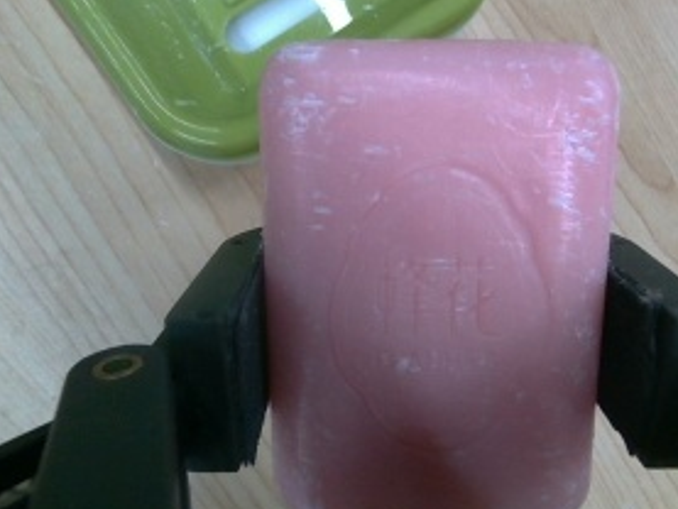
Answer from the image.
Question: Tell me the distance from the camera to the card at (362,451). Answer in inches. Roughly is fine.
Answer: I can't tell, because I don't see any card.

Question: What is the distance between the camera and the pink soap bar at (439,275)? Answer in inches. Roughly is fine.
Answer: Its depth is about 3 inches.

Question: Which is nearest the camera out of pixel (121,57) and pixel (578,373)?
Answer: That's pixel (578,373).

